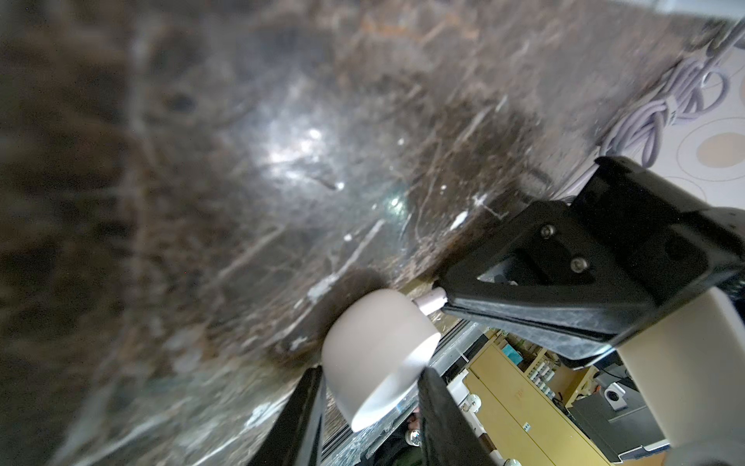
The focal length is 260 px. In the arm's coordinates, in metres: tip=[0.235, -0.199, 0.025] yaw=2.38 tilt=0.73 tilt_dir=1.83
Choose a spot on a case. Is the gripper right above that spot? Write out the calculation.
Case: pixel (374, 350)
Where the gripper would land: (369, 380)
Error right in the picture ≈ 0.001 m
Error up in the picture ≈ 0.026 m
Picture right, in the arm's axes = (cos(yaw), sin(yaw)) = (cos(2.38), sin(2.38)) = (-0.724, 0.690)
Picture up, in the arm's axes = (-sin(yaw), cos(yaw)) = (-0.690, -0.724)
Move = error right × picture right + error up × picture up = 0.001 × (-0.724, 0.690) + 0.026 × (-0.690, -0.724) = (-0.019, -0.018) m
Goal = tip + move = (0.235, -0.199) + (-0.019, -0.018) = (0.216, -0.217) m
Distance to move = √((-0.019)² + (-0.018)²) = 0.026 m
Lined up (within 0.02 m)? 0.026 ≥ 0.02, so no
